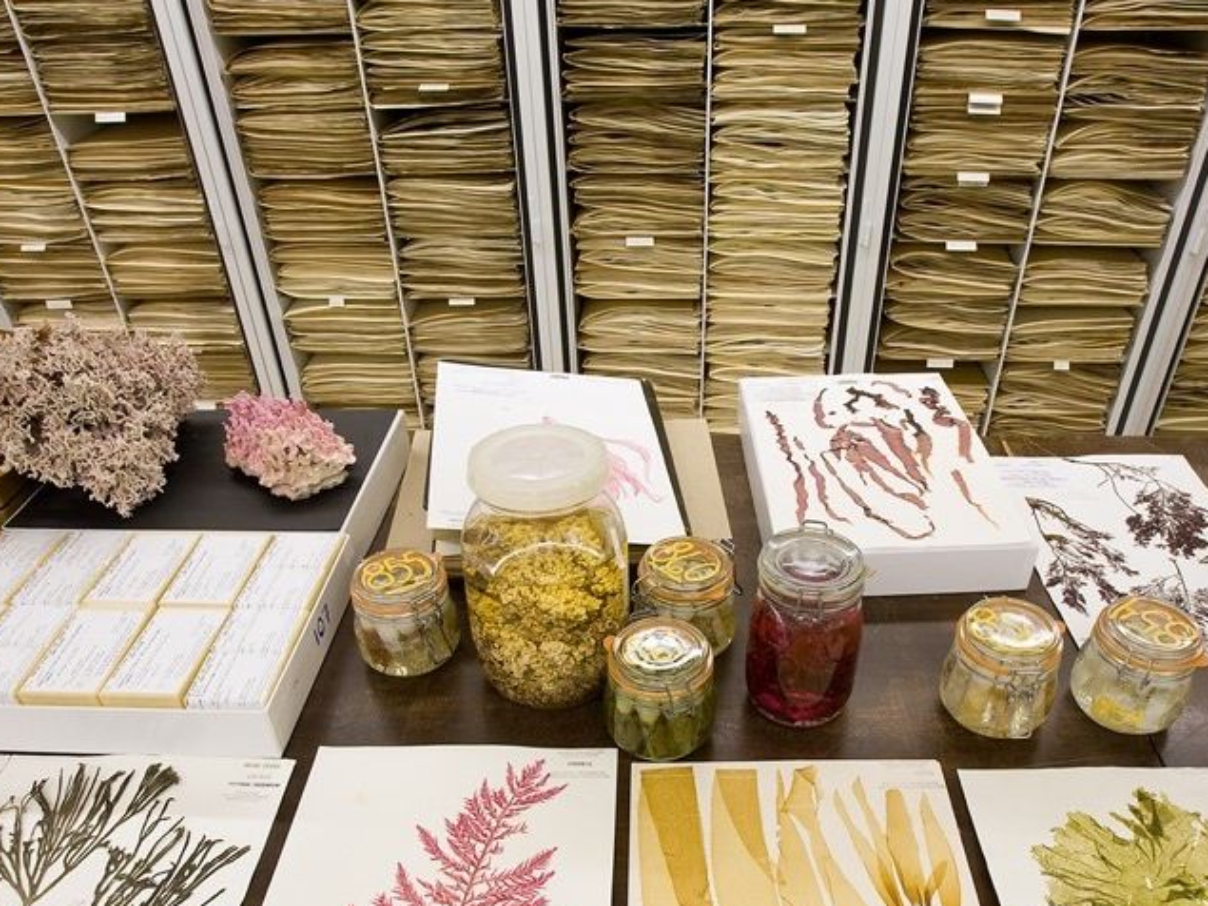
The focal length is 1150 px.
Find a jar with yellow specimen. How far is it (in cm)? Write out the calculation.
Pixel: (543, 564)
Edges: (535, 423), (550, 705)
Span in the image = √((550 - 535)² + (705 - 423)²) = 282 px
Actual span ≈ 24.4 cm
Depth = focal length · actual span / span in the image = 1150 · 24.4 / 282 = 99.5 cm
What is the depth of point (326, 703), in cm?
109.2
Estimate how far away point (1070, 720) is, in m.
1.070
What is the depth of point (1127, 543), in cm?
126.6
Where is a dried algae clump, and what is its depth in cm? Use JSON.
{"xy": [1161, 874], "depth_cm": 93.2}
